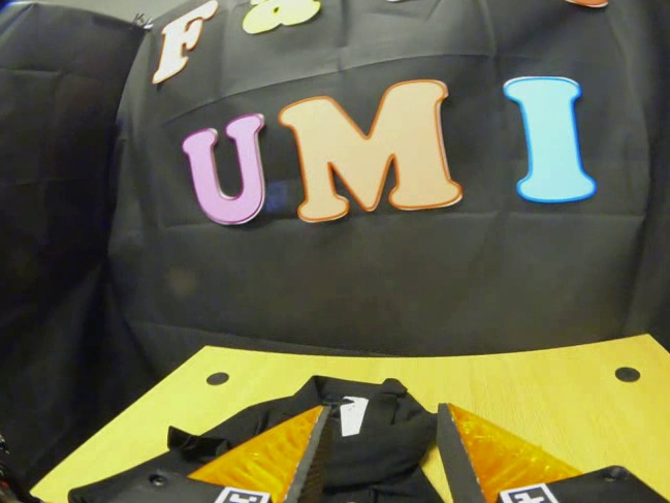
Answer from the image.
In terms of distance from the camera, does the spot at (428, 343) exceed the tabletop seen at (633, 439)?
Yes
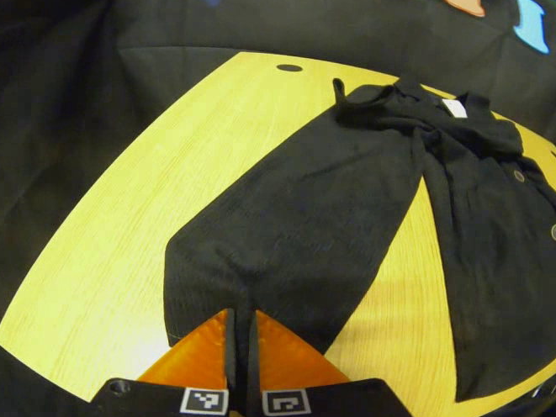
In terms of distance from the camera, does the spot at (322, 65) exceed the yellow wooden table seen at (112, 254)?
Yes
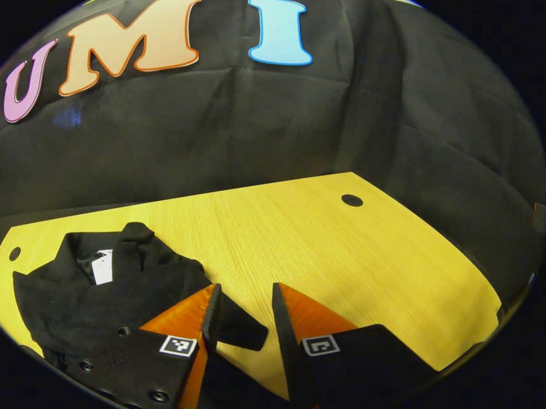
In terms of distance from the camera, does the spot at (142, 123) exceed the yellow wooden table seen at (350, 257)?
Yes
